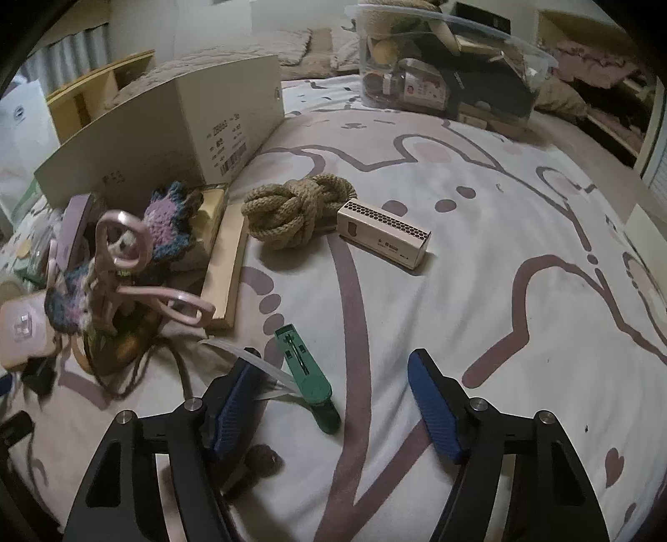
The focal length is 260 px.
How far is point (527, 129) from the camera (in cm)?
32.0
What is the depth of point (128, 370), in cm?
10.7
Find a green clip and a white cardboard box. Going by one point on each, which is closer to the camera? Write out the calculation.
Green clip: pixel (313, 385), depth ≈ 9.5 cm
White cardboard box: pixel (198, 126), depth ≈ 14.6 cm
Comparison: 9.5 < 14.6
Answer: green clip
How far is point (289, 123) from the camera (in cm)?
32.5
